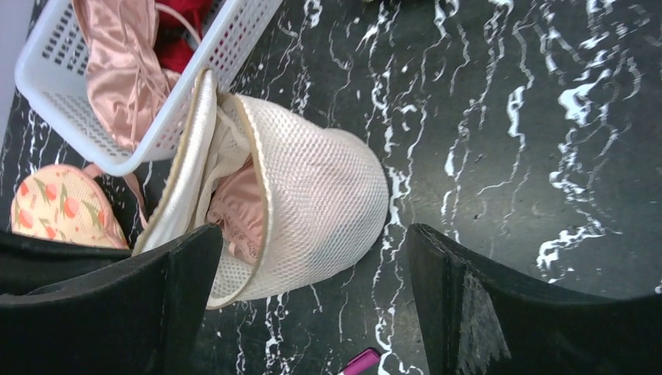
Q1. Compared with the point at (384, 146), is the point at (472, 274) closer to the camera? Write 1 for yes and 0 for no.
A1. 1

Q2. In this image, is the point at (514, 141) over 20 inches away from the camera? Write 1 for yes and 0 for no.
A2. 0

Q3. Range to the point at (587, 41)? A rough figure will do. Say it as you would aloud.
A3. Thirteen inches

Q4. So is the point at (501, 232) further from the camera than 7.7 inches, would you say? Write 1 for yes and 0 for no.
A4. 1

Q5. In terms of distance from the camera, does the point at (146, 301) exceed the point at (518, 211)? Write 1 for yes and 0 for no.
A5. 0

